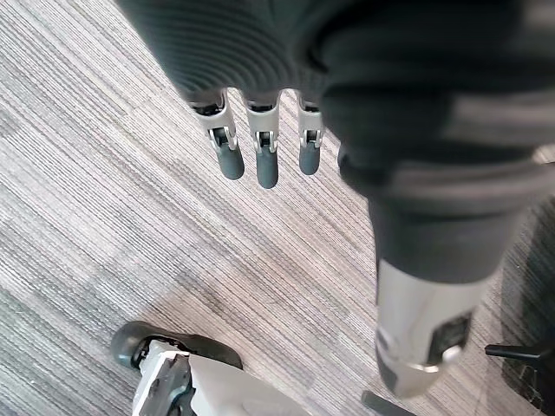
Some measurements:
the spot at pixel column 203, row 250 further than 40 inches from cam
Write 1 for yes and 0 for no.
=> 0
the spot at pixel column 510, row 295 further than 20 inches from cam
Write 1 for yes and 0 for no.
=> 1
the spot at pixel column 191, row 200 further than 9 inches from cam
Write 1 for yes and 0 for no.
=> 1
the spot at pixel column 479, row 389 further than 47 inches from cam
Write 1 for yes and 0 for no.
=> 0
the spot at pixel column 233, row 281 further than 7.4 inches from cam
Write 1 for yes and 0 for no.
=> 1
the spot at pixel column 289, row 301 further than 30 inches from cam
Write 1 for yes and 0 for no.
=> 0
